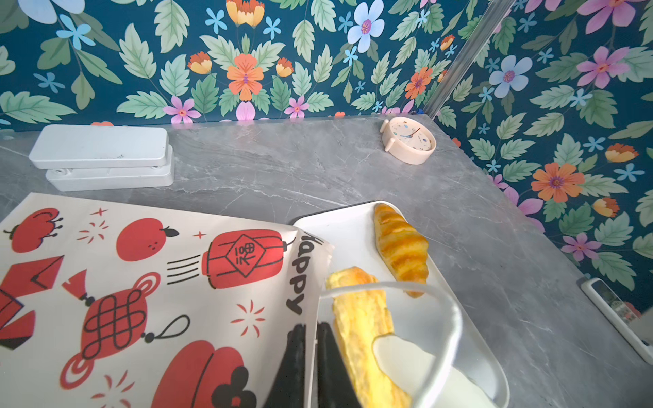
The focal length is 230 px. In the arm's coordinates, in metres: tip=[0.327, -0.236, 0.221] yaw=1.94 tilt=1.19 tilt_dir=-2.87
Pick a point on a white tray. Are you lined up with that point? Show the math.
White tray: pixel (345, 225)
Spot straight below the gripper: (266, 386)
Error right in the image ≈ 0.106 m
Error up in the image ≈ 0.208 m
Image right, in the arm's axes = (cos(yaw), sin(yaw)) = (cos(1.94), sin(1.94)) = (-0.361, 0.933)
Image up, in the arm's axes = (-sin(yaw), cos(yaw)) = (-0.933, -0.361)
Move = error right × image right + error up × image up = 0.106 × (-0.361, 0.933) + 0.208 × (-0.933, -0.361) = (-0.232, 0.024) m
New position = tip + move = (0.327, -0.236) + (-0.232, 0.024) = (0.095, -0.212) m
Distance to move = √((-0.232)² + 0.024²) = 0.233 m
Lined up (within 0.02 m)? 0.233 ≥ 0.02, so no
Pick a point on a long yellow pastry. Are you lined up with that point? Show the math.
Long yellow pastry: pixel (402, 245)
Spot straight below the gripper: (266, 386)
Error right in the image ≈ 0.177 m
Error up in the image ≈ 0.157 m
Image right, in the arm's axes = (cos(yaw), sin(yaw)) = (cos(1.94), sin(1.94)) = (-0.361, 0.933)
Image up, in the arm's axes = (-sin(yaw), cos(yaw)) = (-0.933, -0.361)
Move = error right × image right + error up × image up = 0.177 × (-0.361, 0.933) + 0.157 × (-0.933, -0.361) = (-0.210, 0.108) m
New position = tip + move = (0.327, -0.236) + (-0.210, 0.108) = (0.117, -0.128) m
Distance to move = √((-0.210)² + 0.108²) = 0.236 m
Lined up (within 0.02 m)? 0.236 ≥ 0.02, so no
